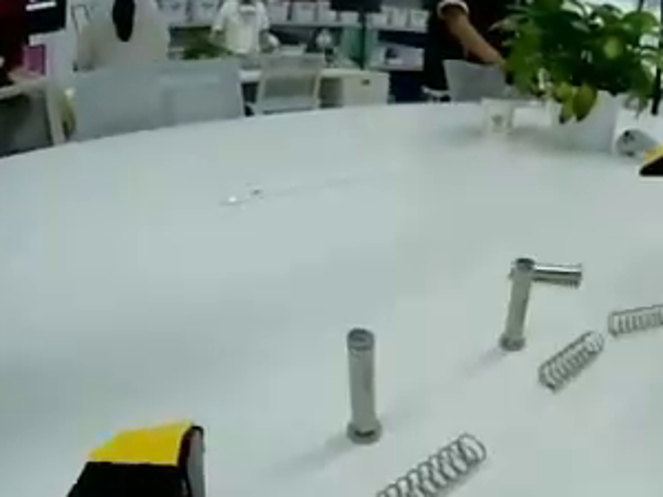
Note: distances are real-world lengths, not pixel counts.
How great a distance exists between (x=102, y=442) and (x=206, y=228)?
285mm

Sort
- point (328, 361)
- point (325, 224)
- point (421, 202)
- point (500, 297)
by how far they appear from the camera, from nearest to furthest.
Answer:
point (328, 361) < point (500, 297) < point (325, 224) < point (421, 202)

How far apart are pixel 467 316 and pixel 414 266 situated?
8.3 centimetres

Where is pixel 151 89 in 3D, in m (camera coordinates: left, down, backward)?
(0.496, -0.397, -1.124)

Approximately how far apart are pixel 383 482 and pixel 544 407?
9.6cm

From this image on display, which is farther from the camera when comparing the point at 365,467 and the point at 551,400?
the point at 551,400

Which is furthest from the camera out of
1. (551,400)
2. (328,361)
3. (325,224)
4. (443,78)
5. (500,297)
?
(443,78)

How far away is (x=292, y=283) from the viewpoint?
35.7 cm

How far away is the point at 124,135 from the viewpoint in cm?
99.3

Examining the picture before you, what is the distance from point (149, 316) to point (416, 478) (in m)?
0.216

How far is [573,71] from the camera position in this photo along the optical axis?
71.8 cm

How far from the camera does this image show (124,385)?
247 mm

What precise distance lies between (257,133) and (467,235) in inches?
24.97

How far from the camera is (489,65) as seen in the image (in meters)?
1.358

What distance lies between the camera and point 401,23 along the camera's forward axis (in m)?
4.512

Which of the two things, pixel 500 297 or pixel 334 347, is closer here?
pixel 334 347

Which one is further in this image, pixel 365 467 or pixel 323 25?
pixel 323 25

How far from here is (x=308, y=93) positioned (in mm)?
3075

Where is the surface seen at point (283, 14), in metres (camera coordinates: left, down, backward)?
(0.579, -2.263, -4.205)

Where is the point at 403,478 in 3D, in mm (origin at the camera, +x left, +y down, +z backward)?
(-26, 100, -185)

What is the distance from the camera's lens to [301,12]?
4.210 m

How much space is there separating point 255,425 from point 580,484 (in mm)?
156

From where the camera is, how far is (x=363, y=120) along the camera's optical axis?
3.570 ft
